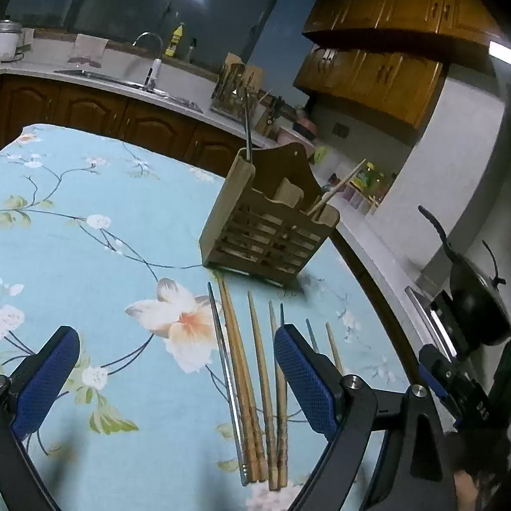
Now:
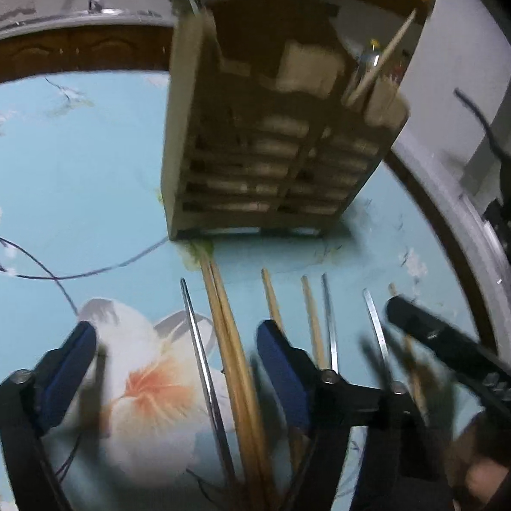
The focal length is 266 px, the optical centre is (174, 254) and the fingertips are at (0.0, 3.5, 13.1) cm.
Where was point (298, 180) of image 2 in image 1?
[274, 248]
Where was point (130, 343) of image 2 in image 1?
[182, 301]
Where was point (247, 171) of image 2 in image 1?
[250, 237]
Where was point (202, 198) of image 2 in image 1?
[225, 245]
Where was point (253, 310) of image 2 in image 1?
[242, 307]
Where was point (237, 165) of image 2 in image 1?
[246, 233]
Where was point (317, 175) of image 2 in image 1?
[287, 249]
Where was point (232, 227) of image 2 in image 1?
[235, 269]
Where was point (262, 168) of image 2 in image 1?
[258, 237]
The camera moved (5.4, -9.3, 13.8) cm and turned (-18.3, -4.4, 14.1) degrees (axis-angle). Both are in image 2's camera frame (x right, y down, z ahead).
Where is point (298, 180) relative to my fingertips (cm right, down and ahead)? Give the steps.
Match in image 1: (274, 248)
Lens distortion: too large to triangulate
Depth ≈ 14.9 cm
Right of the camera ≈ 7.8 cm
Down from the camera ≈ -4.7 cm
Offset = (right, down, depth) - fingertips = (7.8, -4.7, 14.9) - (0.0, 3.5, 13.1) = (7.8, -8.2, 1.8) cm
Would closing now pinch that exact spot? no
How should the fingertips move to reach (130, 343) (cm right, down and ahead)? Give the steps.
Match in image 1: (182, 301)
Lens distortion: small
With the camera's turn undone = (182, 301) rotated by (18.3, 4.4, -14.1) degrees = (203, 210)
Parallax in y = 210 - 343 = -133 px
Pixels from centre = 210 - 254 = -44 px
Depth = (focal length · move down - pixels from centre · move ahead) / parallax = (266 · (-9.3) - (-44) · 13.8) / (-133) = (-2473.8 - (-607.2)) / (-133) = -1866.6 / (-133) = 14.0 cm
Right of the camera ≈ -2.4 cm
Down from the camera ≈ 4.9 cm
Offset = (right, down, depth) - fingertips = (-2.4, 4.9, 14.0) - (0.0, 3.5, 13.1) = (-2.4, 1.4, 0.9) cm
Would closing now pinch that exact spot? maybe
